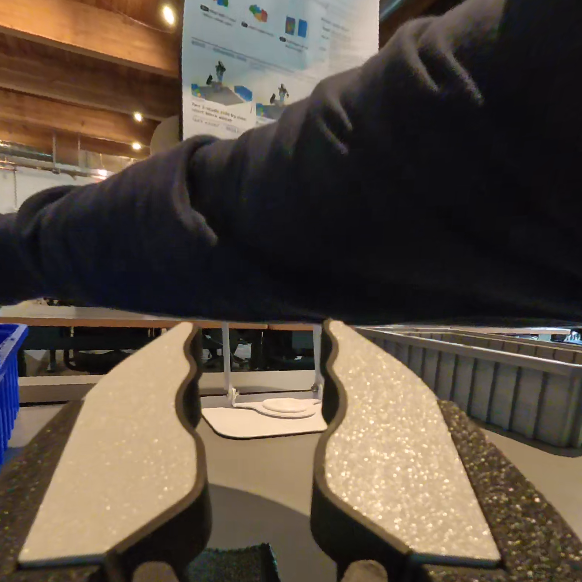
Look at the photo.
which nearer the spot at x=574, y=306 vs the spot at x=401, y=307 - the spot at x=574, y=306
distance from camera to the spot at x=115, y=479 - 6.9 cm
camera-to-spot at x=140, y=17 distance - 434.6 cm
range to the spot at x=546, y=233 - 16.1 cm
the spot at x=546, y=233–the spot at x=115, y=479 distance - 16.6 cm
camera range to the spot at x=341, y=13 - 64.2 cm
